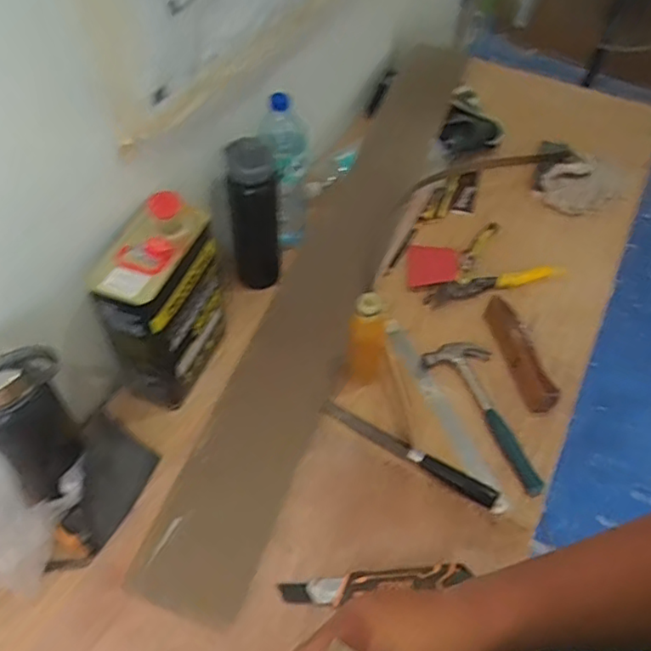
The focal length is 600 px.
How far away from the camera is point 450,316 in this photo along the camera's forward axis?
97.1 centimetres

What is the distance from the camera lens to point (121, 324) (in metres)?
0.721

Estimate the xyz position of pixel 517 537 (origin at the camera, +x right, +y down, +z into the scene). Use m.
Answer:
(0.238, 0.264, 0.748)

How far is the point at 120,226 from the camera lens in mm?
739

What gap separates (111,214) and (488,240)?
2.206 feet

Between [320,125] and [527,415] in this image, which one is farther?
[320,125]

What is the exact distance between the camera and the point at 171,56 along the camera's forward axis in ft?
2.226

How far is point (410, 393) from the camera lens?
88.6cm

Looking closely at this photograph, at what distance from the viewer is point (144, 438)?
846 millimetres

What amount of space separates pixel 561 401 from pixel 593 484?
0.645 m

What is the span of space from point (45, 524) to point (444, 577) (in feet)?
1.538

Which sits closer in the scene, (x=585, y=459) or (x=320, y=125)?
(x=320, y=125)

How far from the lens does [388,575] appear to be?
2.304 feet

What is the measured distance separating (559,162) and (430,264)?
0.346m

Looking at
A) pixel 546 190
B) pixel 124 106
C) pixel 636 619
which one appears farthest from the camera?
pixel 546 190

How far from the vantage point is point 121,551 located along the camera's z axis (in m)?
0.720

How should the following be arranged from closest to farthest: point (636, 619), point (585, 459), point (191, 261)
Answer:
point (636, 619) < point (191, 261) < point (585, 459)

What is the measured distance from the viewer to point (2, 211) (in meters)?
0.709

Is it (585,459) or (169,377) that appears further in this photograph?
(585,459)

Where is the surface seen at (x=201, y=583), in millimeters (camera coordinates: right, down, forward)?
(-145, 301, 703)

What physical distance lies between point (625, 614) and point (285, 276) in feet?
2.350

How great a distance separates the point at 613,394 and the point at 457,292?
780 millimetres

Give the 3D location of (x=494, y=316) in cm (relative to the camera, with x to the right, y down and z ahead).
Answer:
(26.4, -1.4, 94.1)
